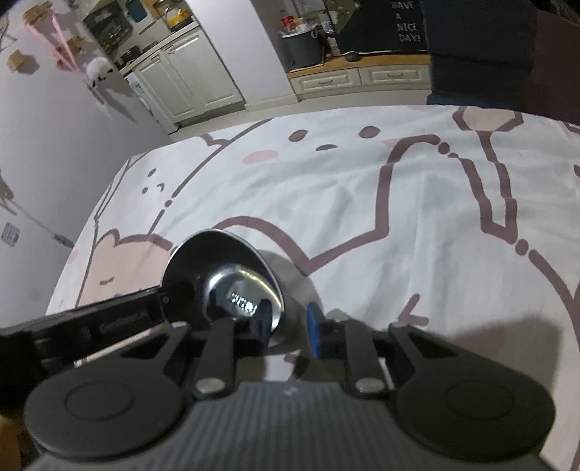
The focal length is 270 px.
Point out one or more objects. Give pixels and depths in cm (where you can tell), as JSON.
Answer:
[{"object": "grey wall", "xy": [44, 163]}, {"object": "clothed table", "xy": [399, 203], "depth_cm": 21.5}]

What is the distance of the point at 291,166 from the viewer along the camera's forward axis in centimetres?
28.9

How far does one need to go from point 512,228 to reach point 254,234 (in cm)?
23.3

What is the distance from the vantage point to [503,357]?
126 mm

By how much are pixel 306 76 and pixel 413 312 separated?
6.378 ft

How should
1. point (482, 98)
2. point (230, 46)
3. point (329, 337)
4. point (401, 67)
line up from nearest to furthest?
point (329, 337) → point (482, 98) → point (401, 67) → point (230, 46)

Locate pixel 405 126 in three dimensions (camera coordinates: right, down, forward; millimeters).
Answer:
(127, -131, 258)

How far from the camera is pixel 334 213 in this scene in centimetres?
23.5

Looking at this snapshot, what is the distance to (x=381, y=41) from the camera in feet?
4.270

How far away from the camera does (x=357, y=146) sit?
0.883 ft

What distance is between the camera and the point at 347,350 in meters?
0.075

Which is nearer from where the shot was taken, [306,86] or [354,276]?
[354,276]

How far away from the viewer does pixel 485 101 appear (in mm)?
647

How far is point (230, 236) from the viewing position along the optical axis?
0.185 m

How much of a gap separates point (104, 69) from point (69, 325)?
3.186 feet

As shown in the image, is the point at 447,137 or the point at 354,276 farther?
the point at 447,137

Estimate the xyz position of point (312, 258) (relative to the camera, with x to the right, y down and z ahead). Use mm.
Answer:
(18, 10, 220)

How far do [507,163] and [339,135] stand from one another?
0.189 meters
